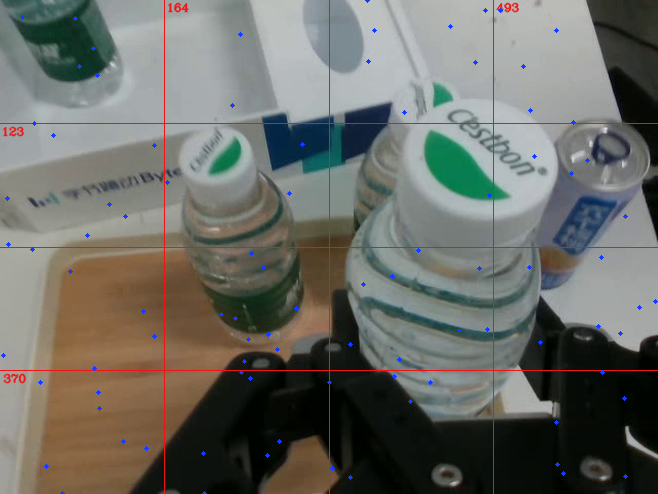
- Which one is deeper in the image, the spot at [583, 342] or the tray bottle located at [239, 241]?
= tray bottle located at [239, 241]
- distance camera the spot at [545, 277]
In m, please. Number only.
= 0.446
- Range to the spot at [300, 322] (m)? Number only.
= 0.448
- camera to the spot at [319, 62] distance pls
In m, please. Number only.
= 0.465
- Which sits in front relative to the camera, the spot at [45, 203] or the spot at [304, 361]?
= spot at [304, 361]
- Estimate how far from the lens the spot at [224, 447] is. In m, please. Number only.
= 0.111
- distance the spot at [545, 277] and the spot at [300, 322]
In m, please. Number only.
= 0.178
